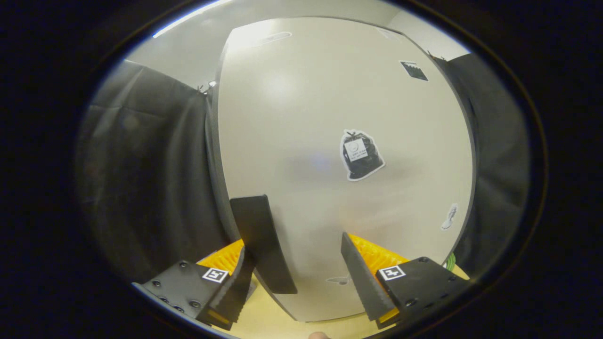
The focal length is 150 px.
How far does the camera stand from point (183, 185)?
531 millimetres

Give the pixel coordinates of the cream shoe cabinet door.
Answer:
(301,117)

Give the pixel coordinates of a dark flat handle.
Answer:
(261, 239)

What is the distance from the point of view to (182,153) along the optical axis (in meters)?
0.54

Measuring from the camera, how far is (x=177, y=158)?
51.8 centimetres

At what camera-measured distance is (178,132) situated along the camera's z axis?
0.52m

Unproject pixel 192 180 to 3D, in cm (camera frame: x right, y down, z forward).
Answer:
(-51.5, 2.4, 57.4)

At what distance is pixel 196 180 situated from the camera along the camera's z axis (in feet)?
1.92

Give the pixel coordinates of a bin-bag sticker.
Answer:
[360, 155]

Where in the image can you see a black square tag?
[415, 70]

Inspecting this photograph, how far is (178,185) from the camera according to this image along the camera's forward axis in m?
0.51

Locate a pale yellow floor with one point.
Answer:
[264, 320]

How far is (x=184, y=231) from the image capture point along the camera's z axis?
1.547ft

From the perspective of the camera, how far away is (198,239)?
1.690 feet
